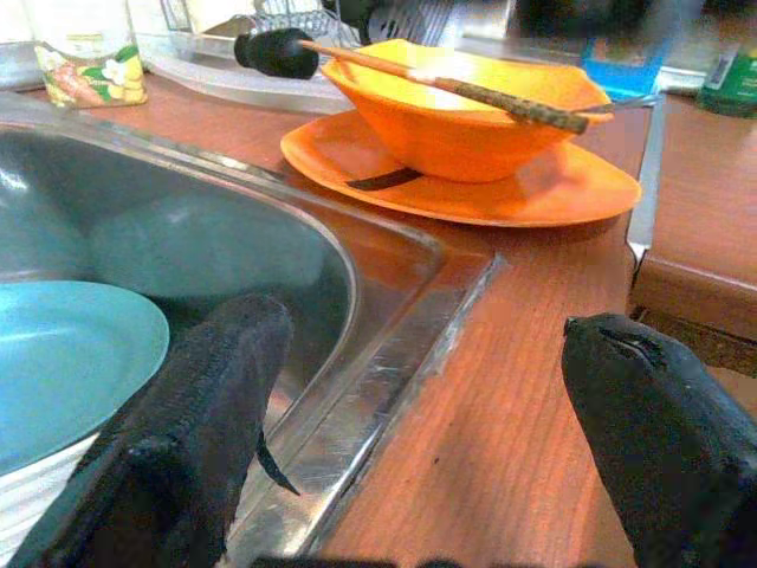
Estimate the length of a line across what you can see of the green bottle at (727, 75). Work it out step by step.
Actual size ~ 7.2 cm
Edge pixels: (727, 51), (727, 114)
Size in pixels = 114 - 51 = 63 px
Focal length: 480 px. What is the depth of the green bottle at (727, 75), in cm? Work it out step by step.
Distance from the camera = focal length * actual size / size in pixels = 480 * 7.2 / 63 = 54.9 cm
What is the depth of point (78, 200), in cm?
35.6
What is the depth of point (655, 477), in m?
0.070
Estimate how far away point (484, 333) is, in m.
0.210
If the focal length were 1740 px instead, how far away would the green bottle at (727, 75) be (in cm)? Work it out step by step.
Distance from the camera = focal length * actual size / size in pixels = 1740 * 7.2 / 63 = 198.9 cm
